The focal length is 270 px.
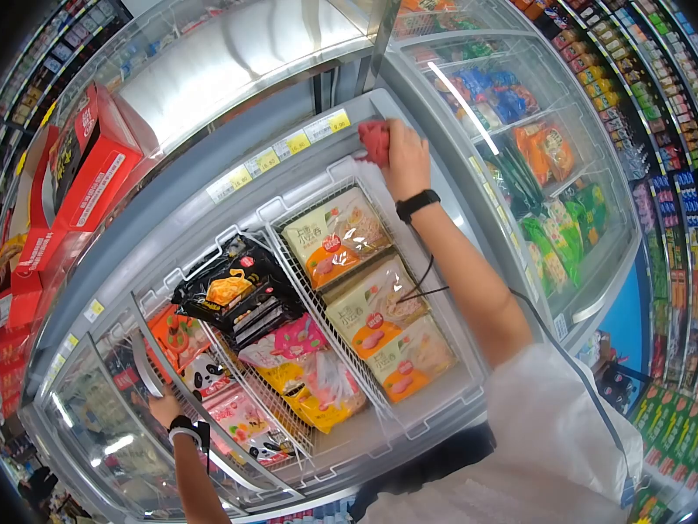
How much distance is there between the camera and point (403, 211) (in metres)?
0.38

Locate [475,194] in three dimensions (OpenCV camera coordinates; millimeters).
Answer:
(254, -139, 487)

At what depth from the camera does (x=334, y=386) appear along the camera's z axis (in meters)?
0.70

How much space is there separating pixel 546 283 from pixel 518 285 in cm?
26.3

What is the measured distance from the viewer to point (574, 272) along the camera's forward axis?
0.60 metres

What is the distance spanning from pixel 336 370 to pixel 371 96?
2.263ft

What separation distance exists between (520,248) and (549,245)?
26.2 centimetres

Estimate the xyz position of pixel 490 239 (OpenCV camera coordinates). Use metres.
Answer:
(0.306, -0.050, 0.526)

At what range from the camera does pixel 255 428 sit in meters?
0.66

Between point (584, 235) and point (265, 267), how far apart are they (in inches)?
43.34

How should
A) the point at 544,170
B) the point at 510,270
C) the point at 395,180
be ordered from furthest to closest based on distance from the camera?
1. the point at 544,170
2. the point at 510,270
3. the point at 395,180

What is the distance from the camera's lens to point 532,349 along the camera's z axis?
226 mm

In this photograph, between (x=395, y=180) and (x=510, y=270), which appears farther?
(x=510, y=270)

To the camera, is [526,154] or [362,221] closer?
[362,221]

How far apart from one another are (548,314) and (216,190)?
0.78 metres

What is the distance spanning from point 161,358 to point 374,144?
598 millimetres

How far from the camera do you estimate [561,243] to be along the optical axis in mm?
619

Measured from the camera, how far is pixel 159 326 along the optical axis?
651 millimetres

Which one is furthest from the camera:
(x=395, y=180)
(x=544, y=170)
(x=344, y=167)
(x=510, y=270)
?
(x=544, y=170)

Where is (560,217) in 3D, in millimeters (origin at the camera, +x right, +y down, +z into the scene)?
(689, -153, 672)

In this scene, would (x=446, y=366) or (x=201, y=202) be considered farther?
(x=446, y=366)

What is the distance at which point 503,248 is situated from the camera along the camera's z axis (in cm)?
49.3

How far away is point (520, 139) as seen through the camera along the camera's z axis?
81.9 cm
